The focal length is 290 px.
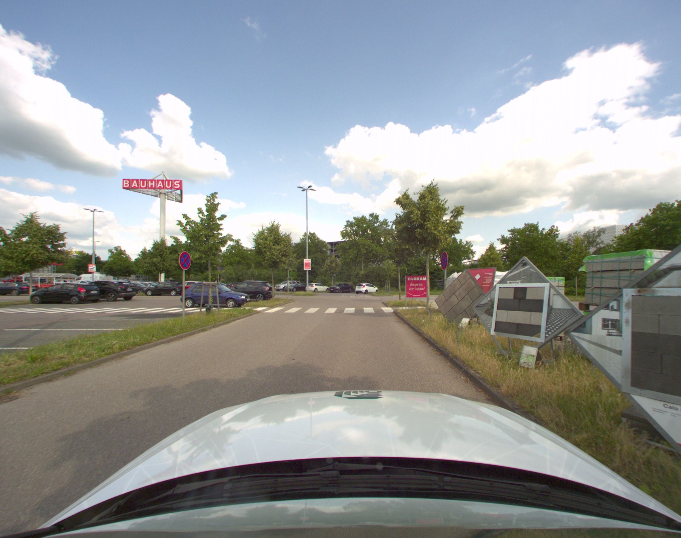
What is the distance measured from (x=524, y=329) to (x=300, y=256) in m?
64.7

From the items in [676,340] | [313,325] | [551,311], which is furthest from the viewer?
[313,325]

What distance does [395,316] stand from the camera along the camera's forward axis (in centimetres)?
1216

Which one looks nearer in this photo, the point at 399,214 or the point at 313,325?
the point at 313,325

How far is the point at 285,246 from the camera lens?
19.8 meters

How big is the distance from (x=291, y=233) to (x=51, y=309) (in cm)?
1432

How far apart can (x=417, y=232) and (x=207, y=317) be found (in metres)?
8.18

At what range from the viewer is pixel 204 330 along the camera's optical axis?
29.8 feet

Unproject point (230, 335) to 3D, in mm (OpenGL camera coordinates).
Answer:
(-3070, -1866, -8241)

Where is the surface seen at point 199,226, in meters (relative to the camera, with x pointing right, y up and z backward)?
(-4.96, 1.46, -10.59)

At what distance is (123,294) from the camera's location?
2326cm

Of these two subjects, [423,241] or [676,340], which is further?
[423,241]

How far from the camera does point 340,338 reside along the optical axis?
25.3 ft

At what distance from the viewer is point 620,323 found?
2.50 meters

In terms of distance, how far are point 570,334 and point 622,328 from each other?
1.36ft

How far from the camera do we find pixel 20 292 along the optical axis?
32400 mm

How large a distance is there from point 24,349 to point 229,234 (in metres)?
7.06

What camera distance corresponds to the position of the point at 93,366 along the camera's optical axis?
5.35 meters

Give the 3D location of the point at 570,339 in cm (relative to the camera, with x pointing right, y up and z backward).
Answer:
(237, -72, -284)

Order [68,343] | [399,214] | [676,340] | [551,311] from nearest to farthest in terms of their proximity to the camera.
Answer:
[676,340], [551,311], [68,343], [399,214]

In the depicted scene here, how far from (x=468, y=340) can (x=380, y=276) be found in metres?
42.7

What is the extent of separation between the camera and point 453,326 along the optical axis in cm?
702
